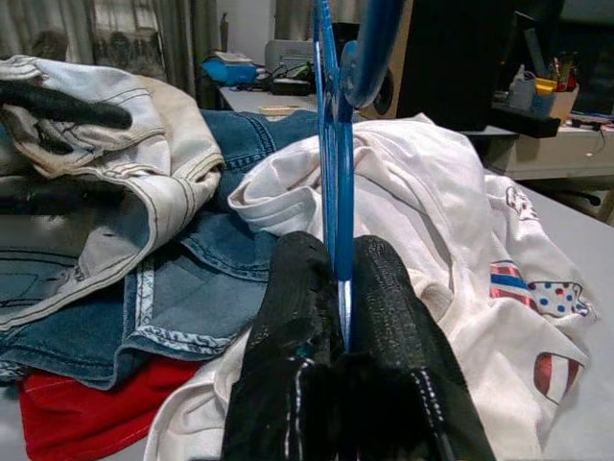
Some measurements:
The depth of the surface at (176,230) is 233 mm.
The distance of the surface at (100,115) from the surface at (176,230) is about 102 mm.
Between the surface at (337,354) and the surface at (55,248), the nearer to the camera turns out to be the surface at (337,354).
